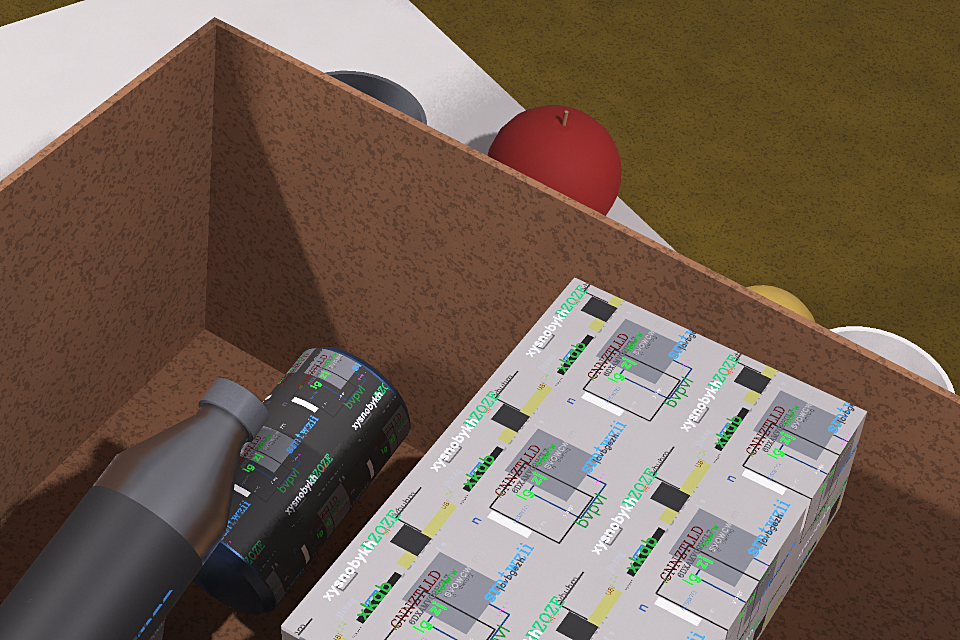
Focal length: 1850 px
Between the spot at (926, 302) and the bottle at pixel (139, 530), the nearer to the camera turns out to be the bottle at pixel (139, 530).
Seen from the camera, the can at pixel (303, 475) lies at a depth of eighty-six centimetres.
Seen from the camera, the spot at (813, 140) lies at a depth of two hundred sixty-three centimetres.
Measured from the camera, the spot at (161, 408) is one hundred one centimetres away.
Between the spot at (55, 338) and the spot at (912, 313), the one that lies farther from the camera is the spot at (912, 313).
Along the camera's viewing axis, the spot at (80, 106) is one hundred seventeen centimetres out.
From the viewpoint of this photo, the spot at (958, 144) is two hundred sixty-seven centimetres away.
The Euclidean distance from the can at pixel (303, 475) to the bottle at pixel (139, 530) measures ten centimetres.
